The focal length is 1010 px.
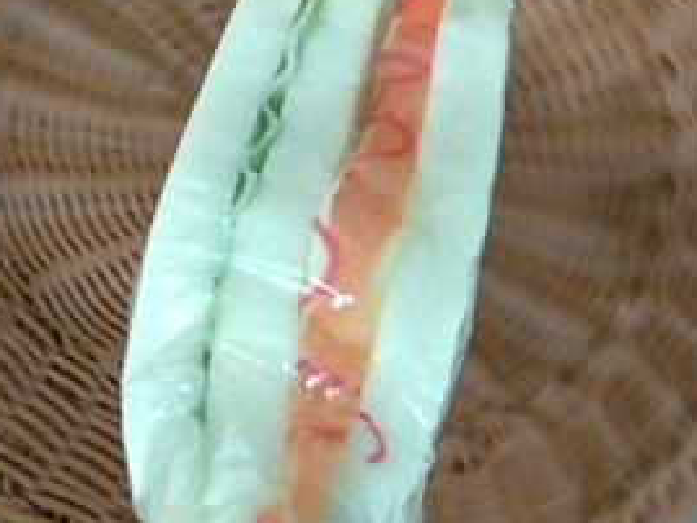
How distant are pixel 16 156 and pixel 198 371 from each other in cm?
20.5

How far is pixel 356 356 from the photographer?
0.142 metres

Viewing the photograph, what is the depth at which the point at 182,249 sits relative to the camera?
0.150 metres

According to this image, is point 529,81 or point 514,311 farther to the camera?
point 514,311

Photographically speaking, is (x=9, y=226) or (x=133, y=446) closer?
(x=133, y=446)

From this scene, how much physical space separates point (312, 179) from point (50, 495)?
21.0 centimetres

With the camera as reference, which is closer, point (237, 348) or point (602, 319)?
point (237, 348)

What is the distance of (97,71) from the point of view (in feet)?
1.010

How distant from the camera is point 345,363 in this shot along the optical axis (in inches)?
5.56

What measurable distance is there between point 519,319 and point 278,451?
193mm

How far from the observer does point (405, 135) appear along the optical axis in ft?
0.526

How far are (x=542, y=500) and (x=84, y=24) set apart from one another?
7.88 inches

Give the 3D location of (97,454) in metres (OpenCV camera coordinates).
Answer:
(-0.083, 0.064, 0.334)

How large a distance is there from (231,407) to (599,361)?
0.196 metres

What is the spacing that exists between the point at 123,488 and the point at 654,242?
18.7 centimetres

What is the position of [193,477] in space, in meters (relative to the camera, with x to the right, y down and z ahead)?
(-0.021, 0.029, 0.134)

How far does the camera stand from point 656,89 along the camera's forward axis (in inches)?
11.23

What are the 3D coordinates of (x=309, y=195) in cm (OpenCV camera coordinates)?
(-0.6, -1.0, 15.4)

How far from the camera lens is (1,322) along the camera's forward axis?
13.11 inches

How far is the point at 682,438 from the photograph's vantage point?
0.909 feet

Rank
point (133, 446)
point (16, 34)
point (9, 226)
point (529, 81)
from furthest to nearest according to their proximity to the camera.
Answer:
point (9, 226), point (16, 34), point (529, 81), point (133, 446)

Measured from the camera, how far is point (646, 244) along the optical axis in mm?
299

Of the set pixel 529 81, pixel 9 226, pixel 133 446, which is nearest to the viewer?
pixel 133 446
